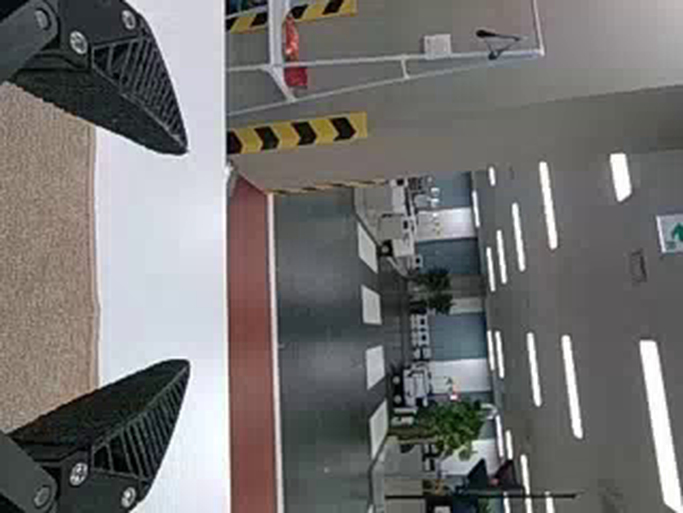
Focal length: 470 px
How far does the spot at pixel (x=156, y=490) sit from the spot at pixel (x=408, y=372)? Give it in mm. About 9658 mm apart.
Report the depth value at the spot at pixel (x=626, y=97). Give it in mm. It's about 1980 mm away.
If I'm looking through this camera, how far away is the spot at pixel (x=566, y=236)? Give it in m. The camera is 5.637 m from the spot at pixel (x=566, y=236).
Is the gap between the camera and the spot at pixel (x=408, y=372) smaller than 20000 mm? Yes
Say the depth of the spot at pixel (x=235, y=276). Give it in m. It's roughly 2.708 m from the lens.
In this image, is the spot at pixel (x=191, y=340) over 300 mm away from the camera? Yes
